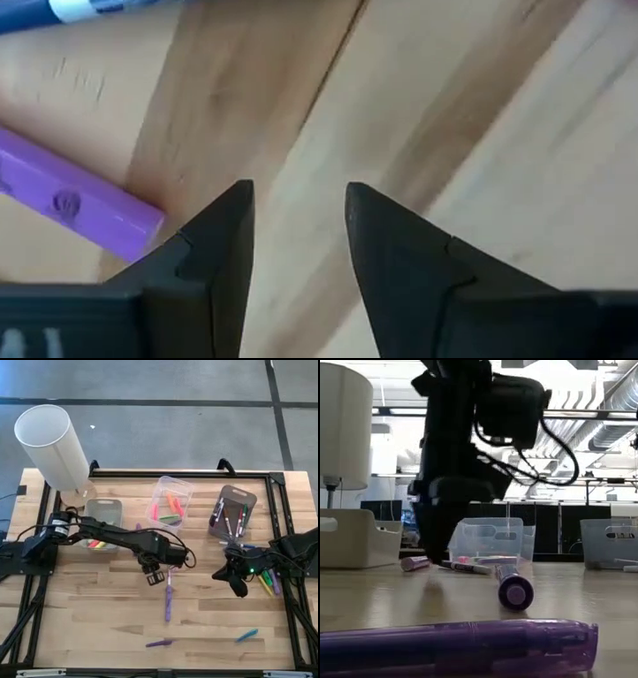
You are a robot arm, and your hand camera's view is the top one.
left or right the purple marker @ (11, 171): left
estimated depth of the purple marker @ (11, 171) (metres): 0.13
